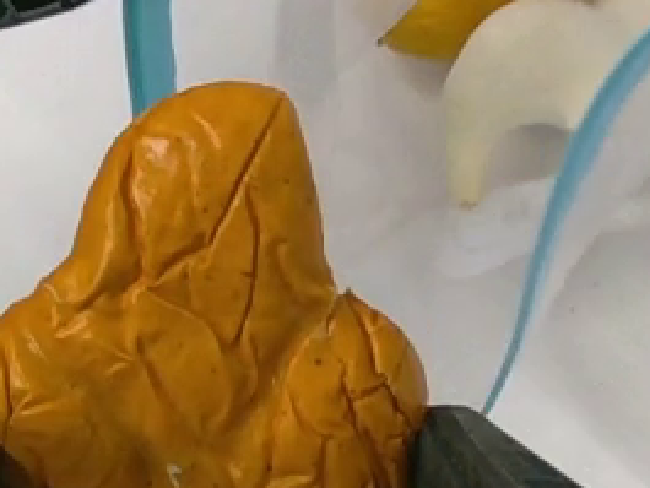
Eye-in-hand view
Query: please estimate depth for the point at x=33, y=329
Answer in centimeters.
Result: About 12.6 centimeters.
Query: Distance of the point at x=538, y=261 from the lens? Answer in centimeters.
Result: Approximately 35.6 centimeters.
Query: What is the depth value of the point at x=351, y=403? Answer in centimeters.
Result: The camera is 12.8 centimeters from the point at x=351, y=403.
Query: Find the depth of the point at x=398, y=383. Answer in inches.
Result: Looks like 5.2 inches.
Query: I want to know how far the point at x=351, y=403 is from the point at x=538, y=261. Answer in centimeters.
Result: Around 23.8 centimeters.
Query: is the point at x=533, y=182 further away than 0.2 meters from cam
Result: Yes
